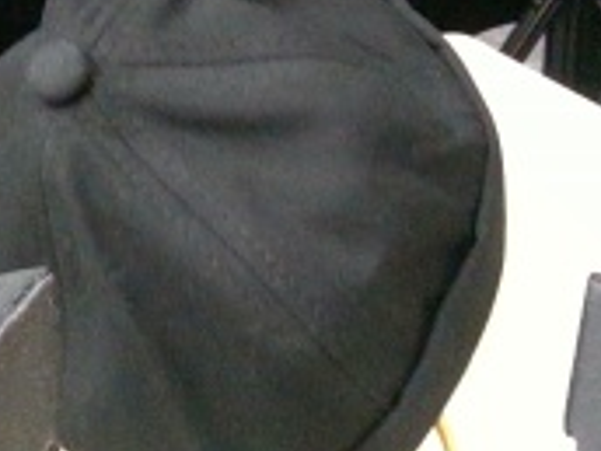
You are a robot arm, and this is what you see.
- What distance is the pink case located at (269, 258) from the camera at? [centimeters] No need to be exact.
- This photo doesn't show any pink case.
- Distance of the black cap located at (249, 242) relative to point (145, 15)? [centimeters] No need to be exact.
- 6 cm
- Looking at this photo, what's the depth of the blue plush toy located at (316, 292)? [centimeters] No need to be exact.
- The camera can't see the blue plush toy from here.
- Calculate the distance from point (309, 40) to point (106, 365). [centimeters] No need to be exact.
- 10 cm
